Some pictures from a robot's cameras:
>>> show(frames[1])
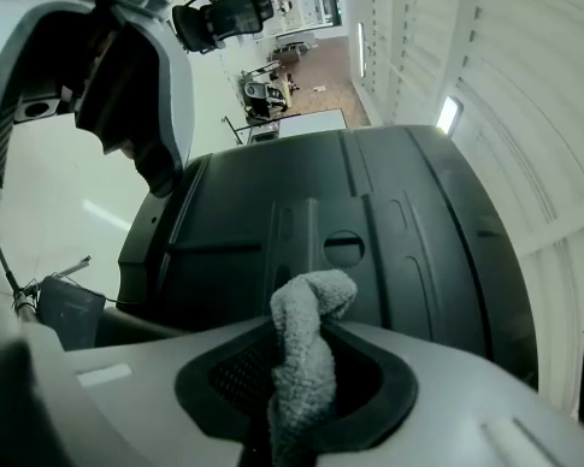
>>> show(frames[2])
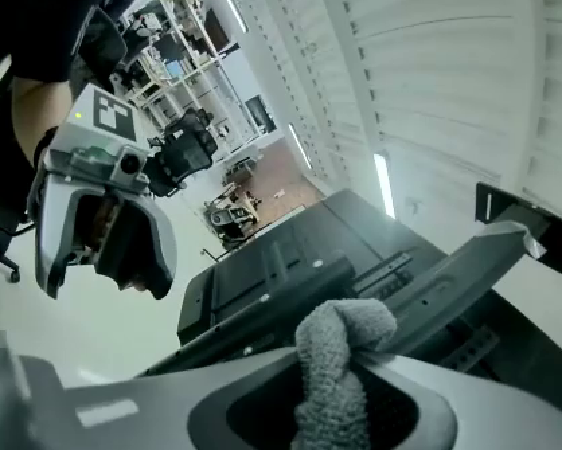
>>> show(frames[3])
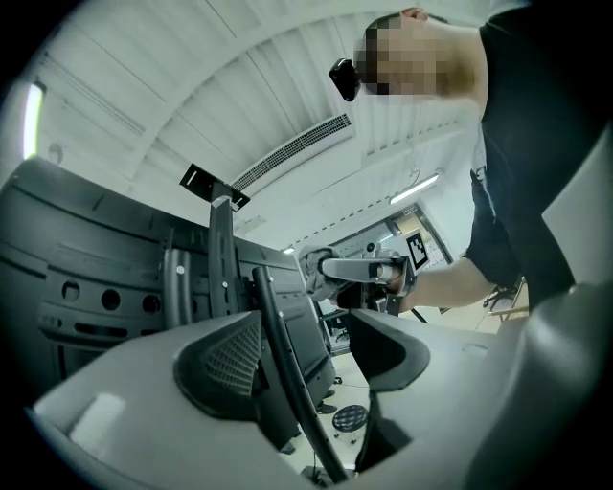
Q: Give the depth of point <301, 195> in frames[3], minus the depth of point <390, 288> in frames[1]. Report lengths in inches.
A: 67.5in.
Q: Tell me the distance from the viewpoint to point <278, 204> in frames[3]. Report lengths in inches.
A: 71.9in.
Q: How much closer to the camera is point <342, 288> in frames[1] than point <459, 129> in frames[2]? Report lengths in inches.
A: 40.9in.
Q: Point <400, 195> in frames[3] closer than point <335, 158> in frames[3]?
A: No.
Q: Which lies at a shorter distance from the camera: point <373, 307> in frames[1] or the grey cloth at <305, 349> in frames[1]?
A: The grey cloth at <305, 349> in frames[1].
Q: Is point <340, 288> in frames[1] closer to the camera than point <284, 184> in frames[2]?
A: Yes.
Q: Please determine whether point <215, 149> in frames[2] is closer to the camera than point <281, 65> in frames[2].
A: Yes.
